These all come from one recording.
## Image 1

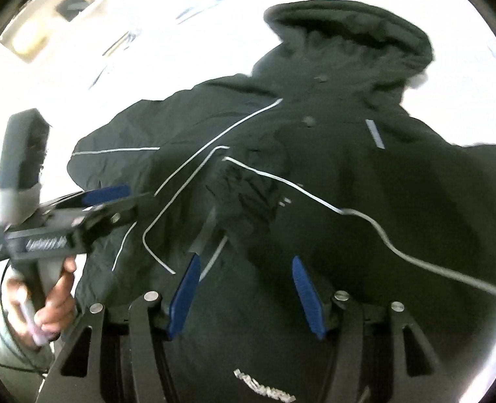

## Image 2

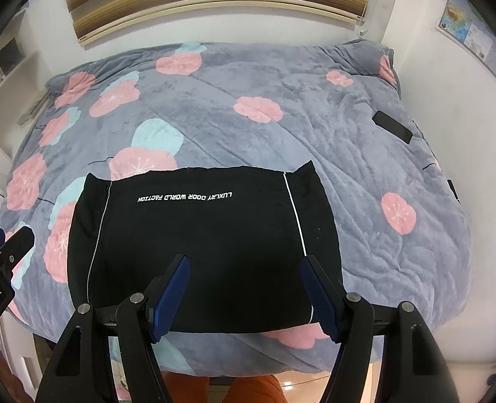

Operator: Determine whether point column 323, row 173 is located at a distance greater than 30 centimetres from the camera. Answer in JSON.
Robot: {"estimate": true}
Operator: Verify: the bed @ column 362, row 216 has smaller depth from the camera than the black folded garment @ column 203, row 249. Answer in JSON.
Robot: {"estimate": false}
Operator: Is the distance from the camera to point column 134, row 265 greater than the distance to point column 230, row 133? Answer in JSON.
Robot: {"estimate": false}
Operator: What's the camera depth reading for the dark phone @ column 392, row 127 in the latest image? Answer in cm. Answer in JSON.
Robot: {"estimate_cm": 52.5}
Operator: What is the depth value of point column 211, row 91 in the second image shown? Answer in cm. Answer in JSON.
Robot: {"estimate_cm": 57.5}
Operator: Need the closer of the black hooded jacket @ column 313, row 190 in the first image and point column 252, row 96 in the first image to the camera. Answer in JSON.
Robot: {"estimate": "black hooded jacket @ column 313, row 190 in the first image"}
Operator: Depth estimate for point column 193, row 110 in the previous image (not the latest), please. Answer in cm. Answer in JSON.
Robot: {"estimate_cm": 27.2}
